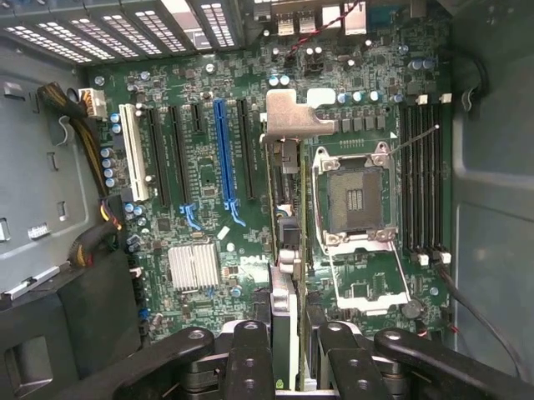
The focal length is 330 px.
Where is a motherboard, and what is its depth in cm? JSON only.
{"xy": [254, 166], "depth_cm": 30.1}
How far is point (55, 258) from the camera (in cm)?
23.8
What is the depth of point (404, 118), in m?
0.291
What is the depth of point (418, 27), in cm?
28.2
